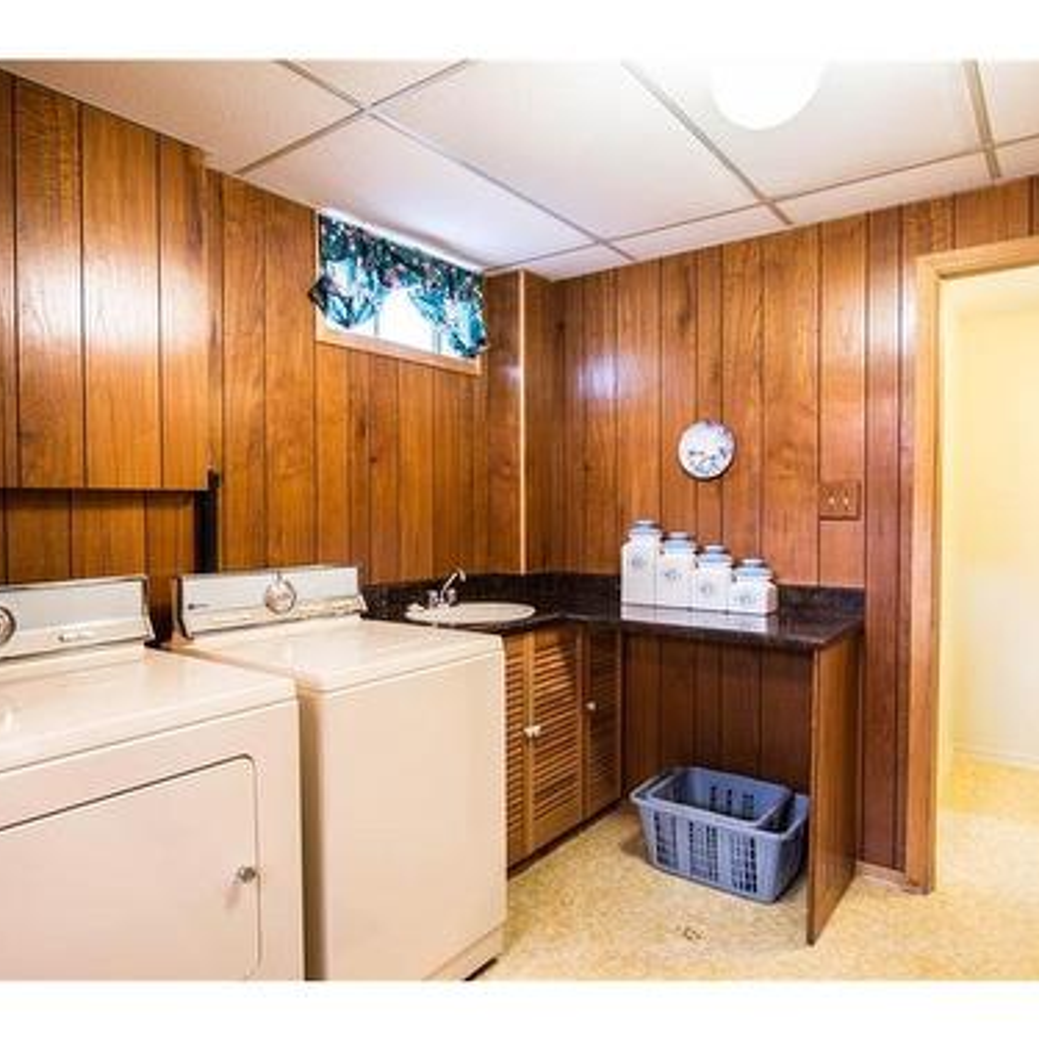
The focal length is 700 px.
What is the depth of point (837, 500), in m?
2.443
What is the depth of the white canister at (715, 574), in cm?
259.4
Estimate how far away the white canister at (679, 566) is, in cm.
268.2
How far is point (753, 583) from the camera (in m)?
2.520
